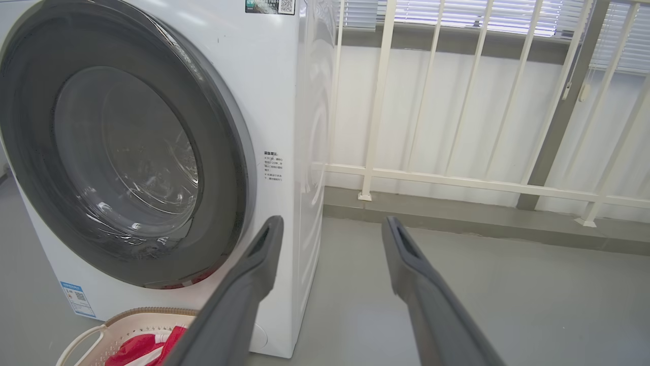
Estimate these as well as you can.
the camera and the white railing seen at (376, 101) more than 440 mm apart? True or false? True.
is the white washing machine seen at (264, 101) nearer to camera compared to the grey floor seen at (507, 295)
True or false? True.
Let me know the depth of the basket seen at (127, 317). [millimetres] 508 mm.
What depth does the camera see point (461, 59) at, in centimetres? 106.3 cm.
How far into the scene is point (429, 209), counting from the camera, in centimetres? 121.6 cm.
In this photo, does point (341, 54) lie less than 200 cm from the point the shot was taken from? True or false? True.
